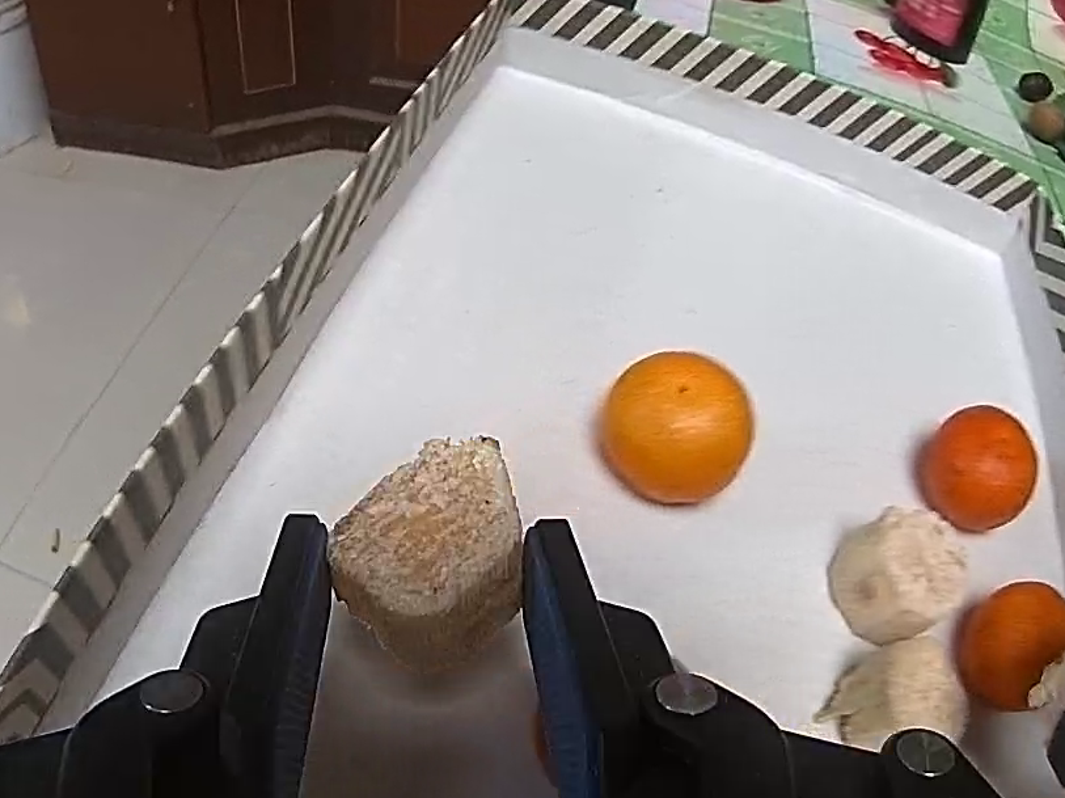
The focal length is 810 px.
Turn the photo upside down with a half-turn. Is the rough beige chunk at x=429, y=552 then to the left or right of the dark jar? Right
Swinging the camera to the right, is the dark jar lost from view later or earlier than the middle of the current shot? Later
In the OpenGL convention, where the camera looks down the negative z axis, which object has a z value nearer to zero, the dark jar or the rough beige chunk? The rough beige chunk
